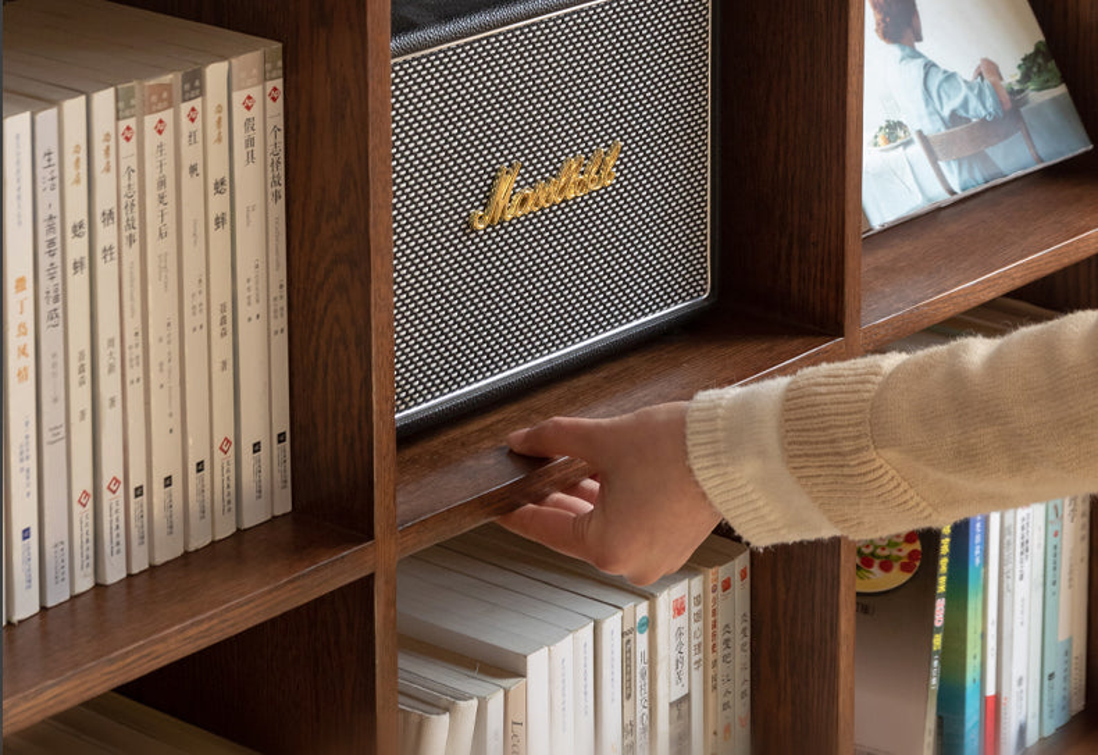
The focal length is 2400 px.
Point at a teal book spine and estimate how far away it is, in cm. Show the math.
Position in the image: (1052, 622)
Edge pixels: (1047, 736), (1055, 499)
Span in the image = sqrt((1055 - 1047)^2 + (736 - 499)^2) = 237 px
Actual span: about 15.0 cm
Distance = focal length * actual span / span in the image = 2400 * 15.0 / 237 = 151.9 cm
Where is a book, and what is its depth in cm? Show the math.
Position in the image: (75, 317)
Edge pixels: (59, 88), (88, 588)
Span in the image = sqrt((88 - 59)^2 + (588 - 88)^2) = 501 px
Actual span: about 19.2 cm
Distance = focal length * actual span / span in the image = 2400 * 19.2 / 501 = 92.0 cm
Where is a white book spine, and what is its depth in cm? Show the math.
Position in the image: (52, 366)
Edge pixels: (47, 107), (56, 604)
Span in the image = sqrt((56 - 47)^2 + (604 - 107)^2) = 497 px
Actual span: about 18.9 cm
Distance = focal length * actual span / span in the image = 2400 * 18.9 / 497 = 91.3 cm
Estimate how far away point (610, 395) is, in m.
1.14
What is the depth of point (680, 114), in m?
1.17
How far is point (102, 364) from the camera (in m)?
0.93
